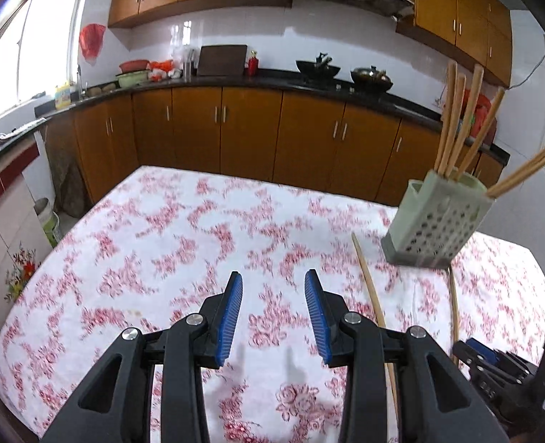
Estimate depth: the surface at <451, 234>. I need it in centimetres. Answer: Roughly 23.3 centimetres
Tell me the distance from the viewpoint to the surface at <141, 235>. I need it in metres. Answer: Roughly 0.264 metres
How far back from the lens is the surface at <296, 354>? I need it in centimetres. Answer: Roughly 17.6 centimetres
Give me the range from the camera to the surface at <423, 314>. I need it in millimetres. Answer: Roughly 211 millimetres
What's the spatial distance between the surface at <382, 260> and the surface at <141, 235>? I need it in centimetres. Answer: Roughly 33.8 centimetres
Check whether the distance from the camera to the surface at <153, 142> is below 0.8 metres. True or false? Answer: False
